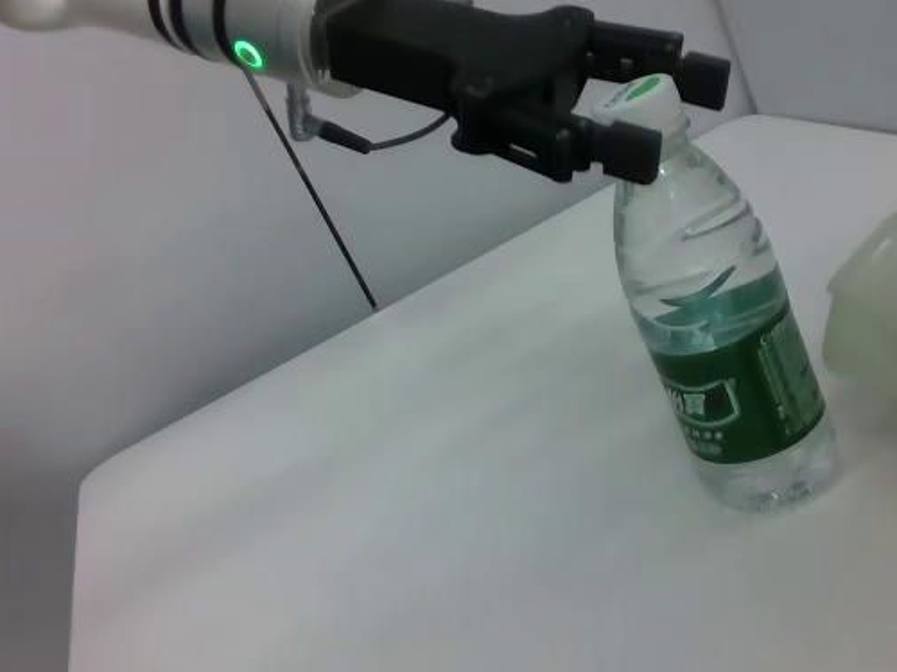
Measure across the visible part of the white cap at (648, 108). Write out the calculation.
True size ≈ 2.9 cm
Edges: (602, 124), (678, 98)
Apparent size = √((678 − 602)² + (124 − 98)²) = 80 px
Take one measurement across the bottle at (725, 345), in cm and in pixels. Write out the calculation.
True size ≈ 17.7 cm
Edges: (630, 82), (784, 505)
Apparent size = √((784 − 630)² + (505 − 82)²) = 450 px
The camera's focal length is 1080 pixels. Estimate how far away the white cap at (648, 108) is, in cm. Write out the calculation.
Depth = focal length × true size / apparent size = 1080 × 2.9 / 80 = 39.1 cm
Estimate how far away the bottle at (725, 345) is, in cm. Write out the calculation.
Depth = focal length × true size / apparent size = 1080 × 17.7 / 450 = 42.5 cm
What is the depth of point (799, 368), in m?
0.421
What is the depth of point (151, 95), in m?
0.775
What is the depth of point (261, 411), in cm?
76.0
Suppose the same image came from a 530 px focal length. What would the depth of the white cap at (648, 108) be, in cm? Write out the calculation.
Depth = focal length × true size / apparent size = 530 × 2.9 / 80 = 19.2 cm
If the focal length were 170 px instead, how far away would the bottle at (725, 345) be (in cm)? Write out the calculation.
Depth = focal length × true size / apparent size = 170 × 17.7 / 450 = 6.7 cm
